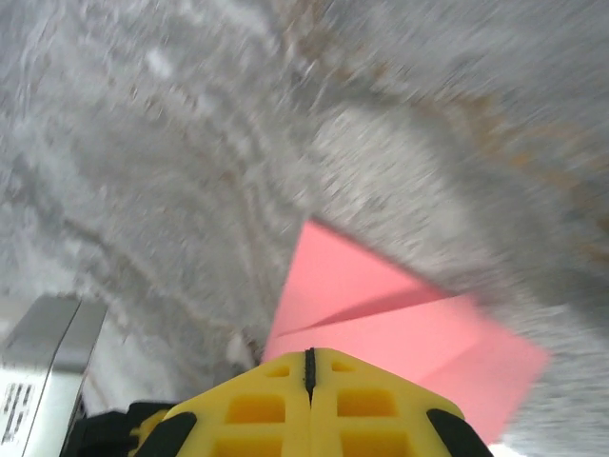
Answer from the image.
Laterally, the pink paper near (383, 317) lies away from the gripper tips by 28 mm to the right.
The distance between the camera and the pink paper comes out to 140 mm.
